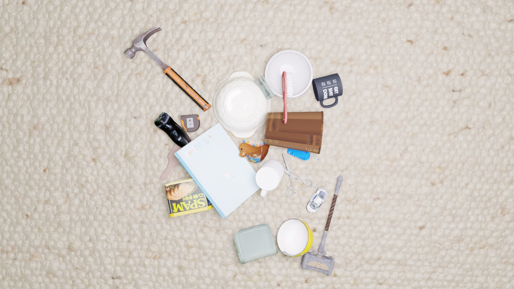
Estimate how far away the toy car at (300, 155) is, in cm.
119.3
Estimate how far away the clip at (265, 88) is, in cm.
114.2
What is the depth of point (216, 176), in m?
1.16
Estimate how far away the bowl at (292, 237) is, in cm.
117.0
